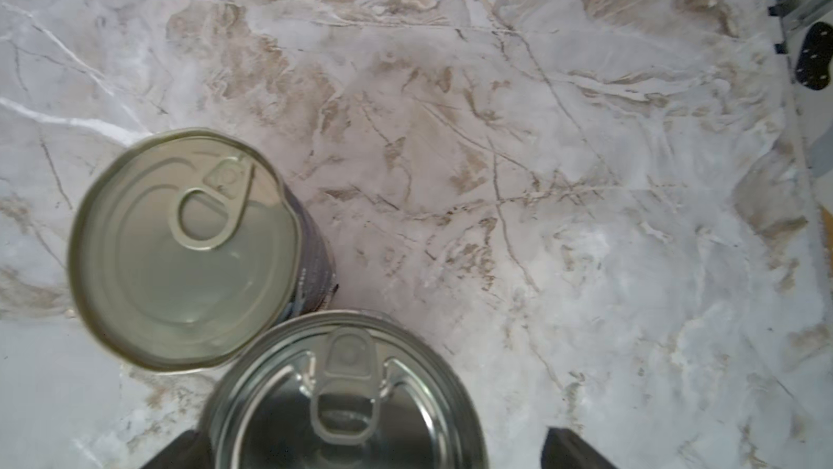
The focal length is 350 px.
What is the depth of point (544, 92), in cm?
24.0
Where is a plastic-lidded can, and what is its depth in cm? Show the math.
Position in the image: (200, 255)
Edges: (76, 308), (291, 193)
Size in pixels = sqrt((291 - 76)^2 + (308 - 193)^2) = 244 px
True size ≈ 7.6 cm
Distance from the camera = focal length * true size / size in pixels = 350 * 7.6 / 244 = 10.9 cm
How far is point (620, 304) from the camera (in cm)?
22.0
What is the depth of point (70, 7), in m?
0.243
